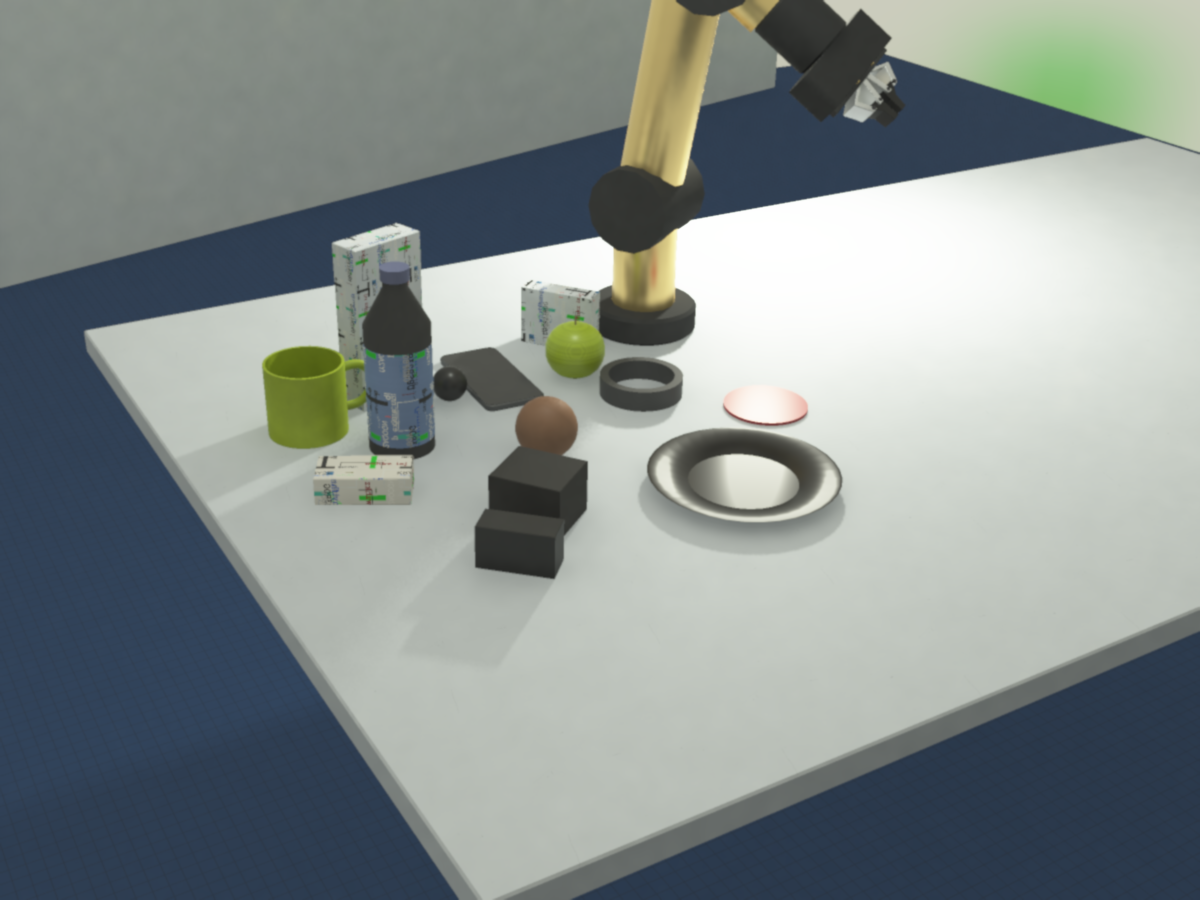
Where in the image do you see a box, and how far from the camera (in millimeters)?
[554,308], 1732 millimeters

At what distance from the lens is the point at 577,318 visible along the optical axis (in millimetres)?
1726

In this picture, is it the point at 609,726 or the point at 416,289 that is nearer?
the point at 609,726

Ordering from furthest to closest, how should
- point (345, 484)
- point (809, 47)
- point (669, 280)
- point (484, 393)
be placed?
1. point (669, 280)
2. point (484, 393)
3. point (809, 47)
4. point (345, 484)

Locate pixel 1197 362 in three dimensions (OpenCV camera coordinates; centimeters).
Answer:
(73.4, -10.8, 176.3)

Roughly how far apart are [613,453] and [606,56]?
466.3 cm

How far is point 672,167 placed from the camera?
5.533 ft

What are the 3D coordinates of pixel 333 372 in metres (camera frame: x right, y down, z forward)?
(-0.277, -0.080, 1.489)

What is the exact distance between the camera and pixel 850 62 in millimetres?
1525

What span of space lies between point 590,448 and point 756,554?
10.17 inches

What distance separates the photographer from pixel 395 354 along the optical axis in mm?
1435

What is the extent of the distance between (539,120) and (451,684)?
4823 mm

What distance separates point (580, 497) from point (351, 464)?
9.13 inches

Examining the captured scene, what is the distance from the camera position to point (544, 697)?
3.773ft

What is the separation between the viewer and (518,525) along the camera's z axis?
1297 millimetres

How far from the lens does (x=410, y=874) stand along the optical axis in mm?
2256

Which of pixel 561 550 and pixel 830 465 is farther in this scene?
pixel 830 465

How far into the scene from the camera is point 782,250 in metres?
2.079

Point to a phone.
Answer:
[493,379]
